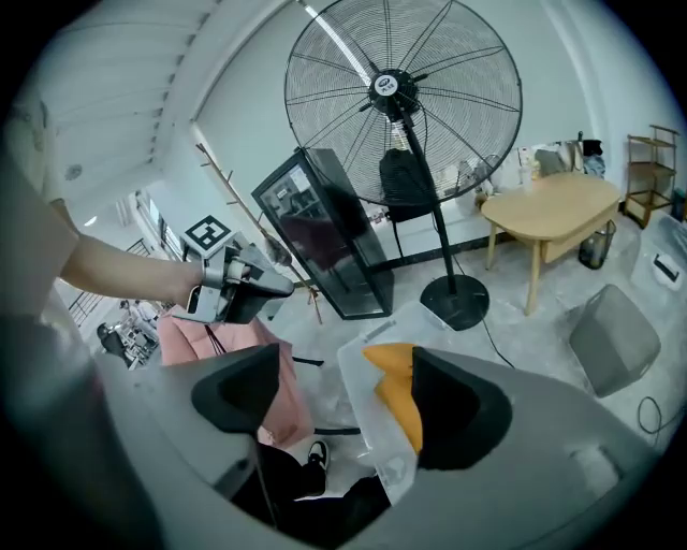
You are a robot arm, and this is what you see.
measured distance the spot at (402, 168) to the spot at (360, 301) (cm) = 93.8
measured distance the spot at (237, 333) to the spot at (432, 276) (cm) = 121.3
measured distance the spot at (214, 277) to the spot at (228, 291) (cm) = 3.7
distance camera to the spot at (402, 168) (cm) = 96.0
